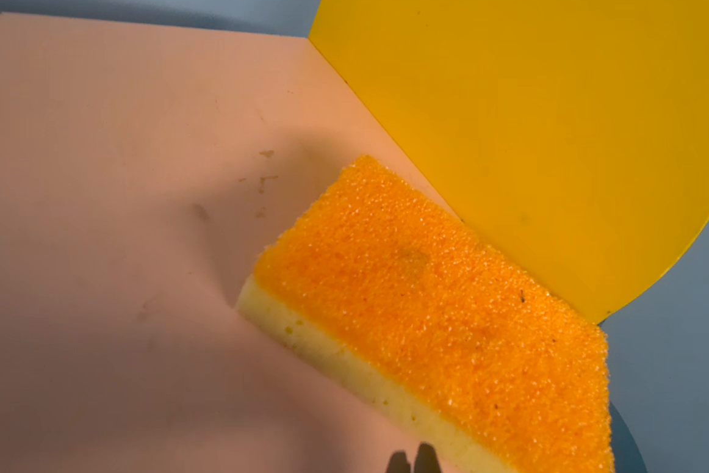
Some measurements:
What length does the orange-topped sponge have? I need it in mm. 116 mm.
